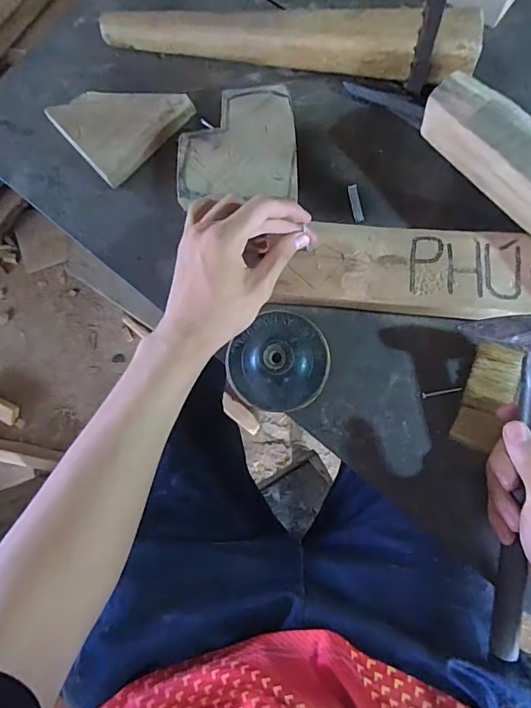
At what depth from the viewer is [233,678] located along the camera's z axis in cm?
35.2

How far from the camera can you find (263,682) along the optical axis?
0.345m

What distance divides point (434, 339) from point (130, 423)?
10.33 inches

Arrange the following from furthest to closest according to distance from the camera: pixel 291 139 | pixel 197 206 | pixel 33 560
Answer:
1. pixel 291 139
2. pixel 197 206
3. pixel 33 560

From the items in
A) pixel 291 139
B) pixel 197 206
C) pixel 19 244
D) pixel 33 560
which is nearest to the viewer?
pixel 33 560

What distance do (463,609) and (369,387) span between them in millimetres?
214

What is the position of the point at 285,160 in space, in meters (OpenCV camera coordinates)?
(0.018, -0.178, 0.406)

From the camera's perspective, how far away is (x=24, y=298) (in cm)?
117.8

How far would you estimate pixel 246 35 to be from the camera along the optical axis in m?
0.418

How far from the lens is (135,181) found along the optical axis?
0.438 meters

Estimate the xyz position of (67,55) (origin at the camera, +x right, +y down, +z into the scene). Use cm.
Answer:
(-20.5, -30.9, 45.6)

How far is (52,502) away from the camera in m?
0.300

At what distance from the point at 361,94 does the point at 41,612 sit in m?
0.499

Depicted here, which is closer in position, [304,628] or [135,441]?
[135,441]

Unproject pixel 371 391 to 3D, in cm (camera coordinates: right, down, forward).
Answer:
(9.4, 3.3, 39.3)

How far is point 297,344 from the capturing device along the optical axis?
1.281 ft

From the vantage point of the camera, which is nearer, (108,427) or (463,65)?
(108,427)

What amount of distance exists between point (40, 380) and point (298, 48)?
1.014 m

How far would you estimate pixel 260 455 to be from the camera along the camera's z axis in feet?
3.624

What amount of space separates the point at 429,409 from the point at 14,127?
0.488 meters

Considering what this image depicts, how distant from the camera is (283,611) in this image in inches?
15.41

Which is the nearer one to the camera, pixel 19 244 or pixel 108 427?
pixel 108 427

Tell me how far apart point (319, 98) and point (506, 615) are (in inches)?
19.15
